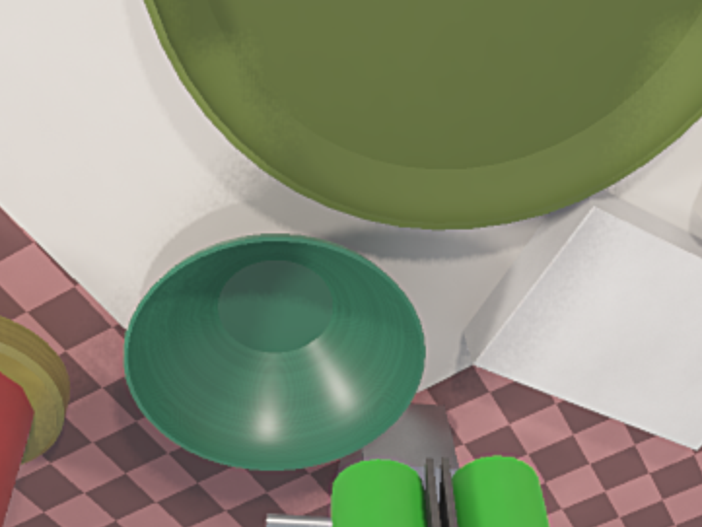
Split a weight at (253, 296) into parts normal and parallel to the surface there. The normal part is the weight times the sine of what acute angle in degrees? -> 90°
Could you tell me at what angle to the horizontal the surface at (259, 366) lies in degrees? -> 39°
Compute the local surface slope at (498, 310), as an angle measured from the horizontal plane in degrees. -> 89°
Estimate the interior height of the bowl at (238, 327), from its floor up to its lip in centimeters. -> 4.3 centimeters
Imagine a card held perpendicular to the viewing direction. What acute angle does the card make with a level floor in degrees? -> 34°
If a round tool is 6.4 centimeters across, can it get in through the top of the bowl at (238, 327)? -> yes
